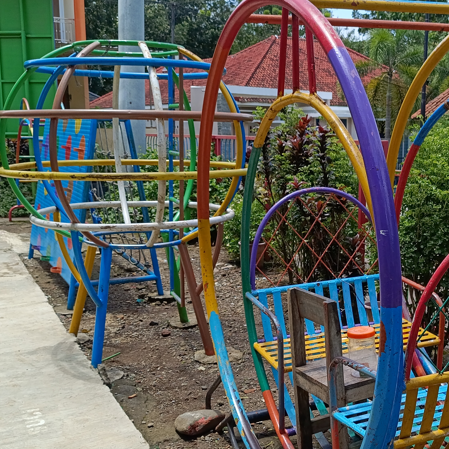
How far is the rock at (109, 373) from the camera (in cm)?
391.8
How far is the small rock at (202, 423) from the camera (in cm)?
324.9
